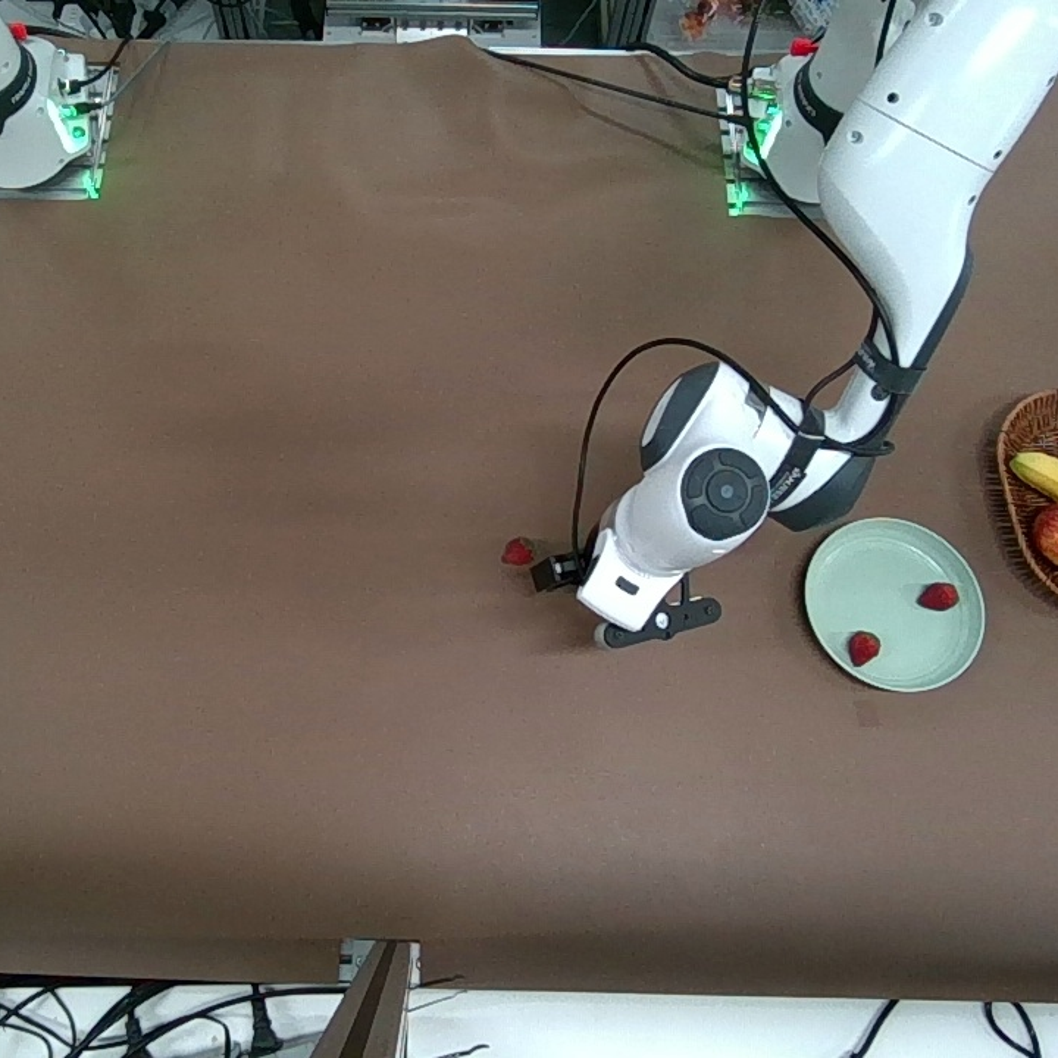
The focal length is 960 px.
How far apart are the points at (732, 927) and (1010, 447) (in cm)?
64.2
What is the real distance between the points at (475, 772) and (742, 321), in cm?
64.6
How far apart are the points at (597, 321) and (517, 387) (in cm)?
13.5
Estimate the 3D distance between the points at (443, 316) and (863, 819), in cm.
74.2
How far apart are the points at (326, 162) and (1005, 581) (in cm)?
97.1
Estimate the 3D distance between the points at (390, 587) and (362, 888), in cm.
32.1
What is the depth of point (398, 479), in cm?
112.9
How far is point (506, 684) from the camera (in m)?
1.052
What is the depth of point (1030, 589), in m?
1.084
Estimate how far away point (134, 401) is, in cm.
116.1
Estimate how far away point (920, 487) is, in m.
1.123
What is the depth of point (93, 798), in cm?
101.2
